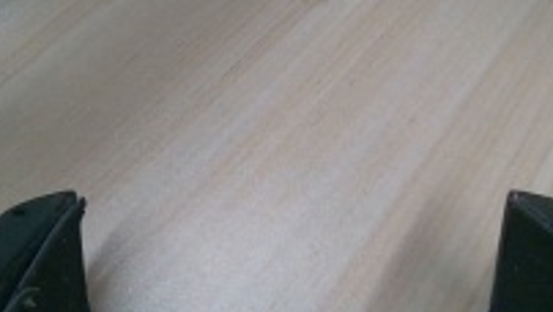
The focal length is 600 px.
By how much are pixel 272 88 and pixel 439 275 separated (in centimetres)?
5.2

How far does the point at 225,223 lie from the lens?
11.2 centimetres

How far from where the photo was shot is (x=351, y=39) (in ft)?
0.46

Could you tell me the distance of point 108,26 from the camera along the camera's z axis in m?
0.14

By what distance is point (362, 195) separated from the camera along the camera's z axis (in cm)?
11.8

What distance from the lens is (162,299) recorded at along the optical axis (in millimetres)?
103

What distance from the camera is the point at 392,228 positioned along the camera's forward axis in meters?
0.11

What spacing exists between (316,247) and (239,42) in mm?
53

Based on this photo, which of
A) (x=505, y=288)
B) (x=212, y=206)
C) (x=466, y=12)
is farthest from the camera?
(x=466, y=12)

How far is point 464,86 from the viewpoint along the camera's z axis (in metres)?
0.14

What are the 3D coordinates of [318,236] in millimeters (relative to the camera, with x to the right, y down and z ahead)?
(8, 15, 112)

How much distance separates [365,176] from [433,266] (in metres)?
0.02

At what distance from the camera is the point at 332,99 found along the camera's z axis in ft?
0.43

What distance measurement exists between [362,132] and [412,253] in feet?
0.09

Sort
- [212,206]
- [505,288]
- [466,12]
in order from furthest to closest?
[466,12] → [212,206] → [505,288]

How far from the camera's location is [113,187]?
0.12 metres

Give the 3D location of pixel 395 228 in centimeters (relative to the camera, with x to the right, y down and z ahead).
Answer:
(2.2, 1.4, 11.4)

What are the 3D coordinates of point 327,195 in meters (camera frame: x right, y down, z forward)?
(0.010, 0.008, 0.117)

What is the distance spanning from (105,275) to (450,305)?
62 mm

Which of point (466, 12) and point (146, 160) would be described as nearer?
point (146, 160)

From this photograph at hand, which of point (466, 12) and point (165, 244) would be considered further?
point (466, 12)

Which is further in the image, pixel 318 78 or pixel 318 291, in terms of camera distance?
pixel 318 78
